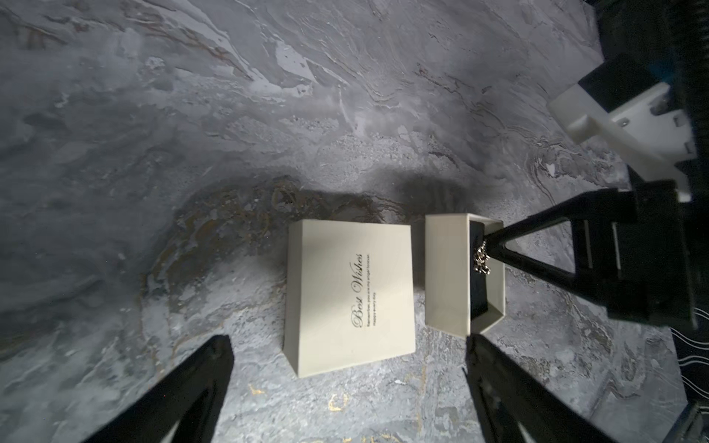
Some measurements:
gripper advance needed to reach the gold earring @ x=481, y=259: 0.113 m.
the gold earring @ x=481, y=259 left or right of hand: Right.
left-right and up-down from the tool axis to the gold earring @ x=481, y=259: 0.115 m to the right, 0.046 m down.
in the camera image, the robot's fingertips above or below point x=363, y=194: Below.
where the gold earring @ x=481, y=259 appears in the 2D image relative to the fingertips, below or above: Above.
